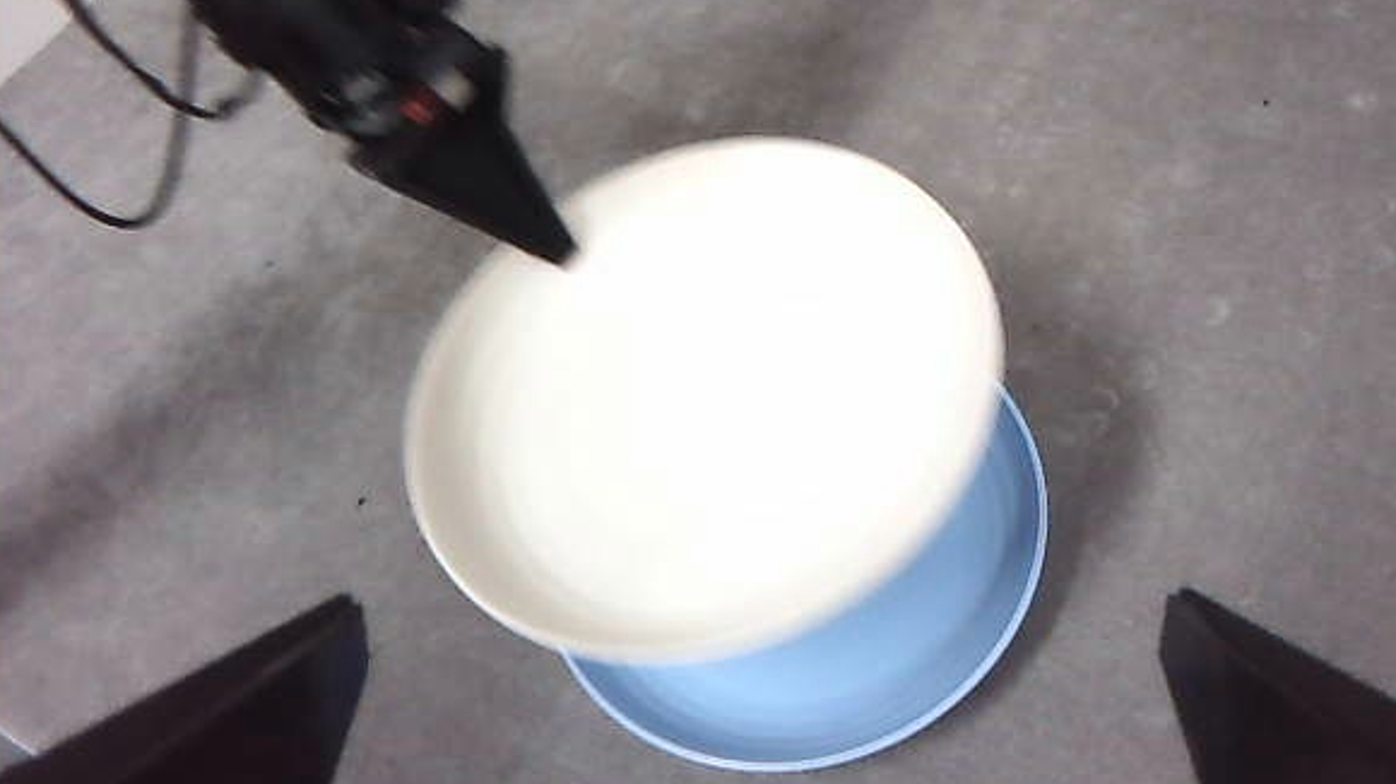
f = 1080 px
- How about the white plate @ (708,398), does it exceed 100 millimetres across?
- Yes
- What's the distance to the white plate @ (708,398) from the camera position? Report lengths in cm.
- 37.9 centimetres
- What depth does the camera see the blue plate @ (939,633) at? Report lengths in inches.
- 15.9 inches
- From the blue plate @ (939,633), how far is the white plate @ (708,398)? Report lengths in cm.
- 12.5 centimetres
